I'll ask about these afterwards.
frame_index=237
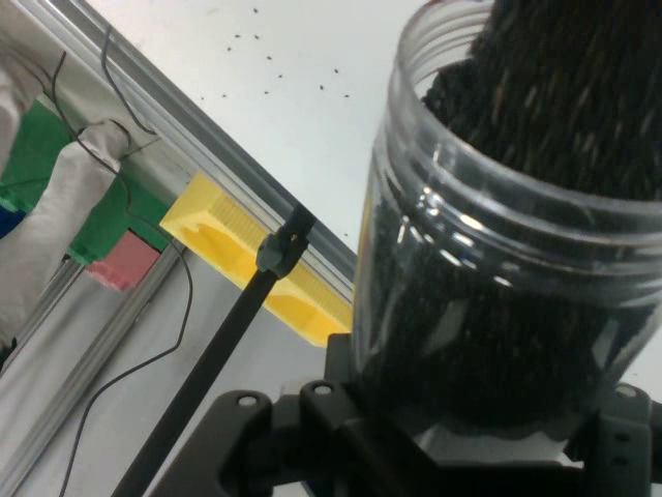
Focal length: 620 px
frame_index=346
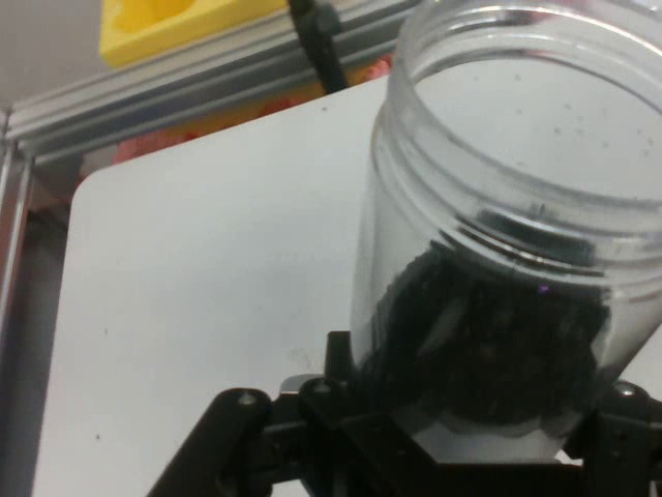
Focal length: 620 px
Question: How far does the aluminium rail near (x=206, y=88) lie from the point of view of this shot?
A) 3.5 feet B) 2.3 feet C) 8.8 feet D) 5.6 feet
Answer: B

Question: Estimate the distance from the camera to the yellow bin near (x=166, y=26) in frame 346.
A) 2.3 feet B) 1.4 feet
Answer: A

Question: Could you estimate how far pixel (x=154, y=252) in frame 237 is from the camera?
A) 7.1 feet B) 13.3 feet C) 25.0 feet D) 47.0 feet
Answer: A

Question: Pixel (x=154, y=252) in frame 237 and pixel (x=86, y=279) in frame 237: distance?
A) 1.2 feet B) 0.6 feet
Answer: A

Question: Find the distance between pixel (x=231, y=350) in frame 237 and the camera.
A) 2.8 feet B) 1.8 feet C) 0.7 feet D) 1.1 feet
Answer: B

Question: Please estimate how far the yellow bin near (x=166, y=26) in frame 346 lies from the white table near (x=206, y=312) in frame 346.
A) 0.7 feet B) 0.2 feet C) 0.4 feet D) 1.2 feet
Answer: D

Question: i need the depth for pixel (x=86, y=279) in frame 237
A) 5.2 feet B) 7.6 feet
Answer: B

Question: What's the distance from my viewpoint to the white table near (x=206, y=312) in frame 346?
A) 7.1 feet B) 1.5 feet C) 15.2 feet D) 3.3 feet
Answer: B

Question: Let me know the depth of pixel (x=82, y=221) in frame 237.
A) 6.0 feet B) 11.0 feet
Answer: A

